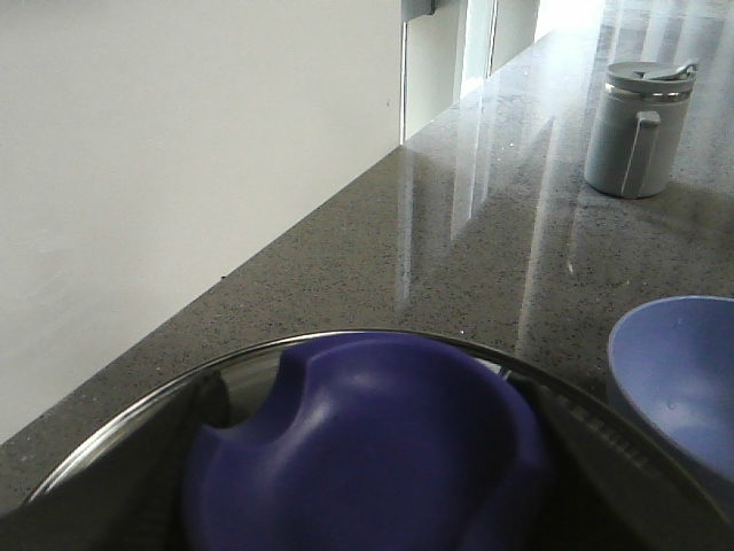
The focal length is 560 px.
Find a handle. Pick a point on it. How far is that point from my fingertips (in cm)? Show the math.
Where the fingertips would meet: pixel (365, 413), depth: about 11.6 cm
Handle: pixel (648, 119), depth: about 54.9 cm
Forward = object depth - fingertip depth = 54.9 - 11.6 = 43.3 cm
Right of the fingertips: about 27.0 cm
Down from the fingertips: about -16.0 cm
Distance = sqrt(forward^2 + right^2 + down^2) = sqrt(43.3^2 + 27.0^2 + (-16.0)^2) = 53.5 cm
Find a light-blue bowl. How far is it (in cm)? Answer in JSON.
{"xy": [671, 347], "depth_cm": 36.2}
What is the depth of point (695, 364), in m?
0.361
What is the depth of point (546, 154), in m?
0.713
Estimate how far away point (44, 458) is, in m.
0.329
